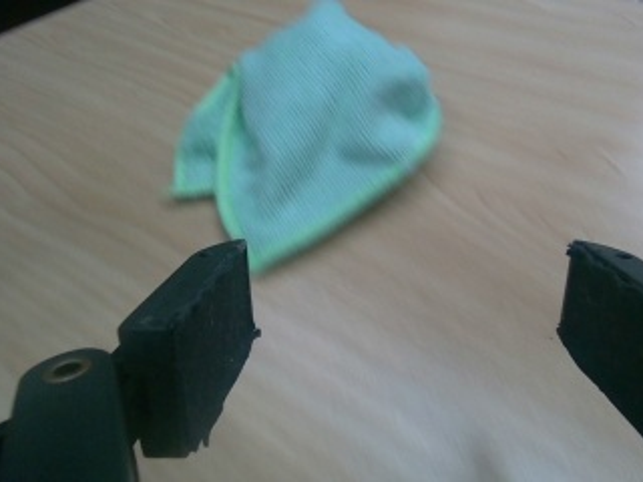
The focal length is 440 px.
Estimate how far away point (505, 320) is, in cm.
17.2
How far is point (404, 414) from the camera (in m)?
0.150
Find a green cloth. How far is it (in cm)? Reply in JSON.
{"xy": [312, 129], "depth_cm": 21.0}
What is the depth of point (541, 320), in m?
0.171
